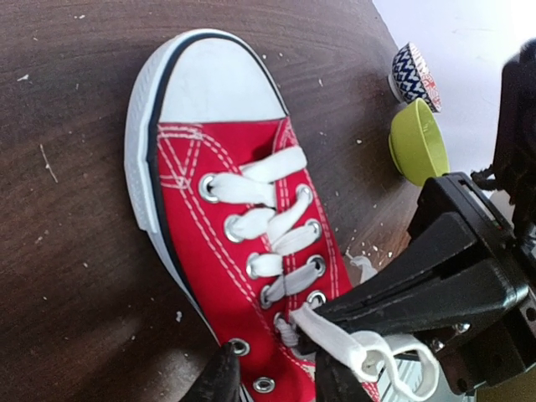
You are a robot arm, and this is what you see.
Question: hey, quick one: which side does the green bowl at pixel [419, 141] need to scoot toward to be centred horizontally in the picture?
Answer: Left.

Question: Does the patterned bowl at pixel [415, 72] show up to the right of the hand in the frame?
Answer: Yes.

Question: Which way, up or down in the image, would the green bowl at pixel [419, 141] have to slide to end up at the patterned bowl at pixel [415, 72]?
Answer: Up.

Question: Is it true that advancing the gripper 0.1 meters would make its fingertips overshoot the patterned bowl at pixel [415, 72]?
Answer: No.

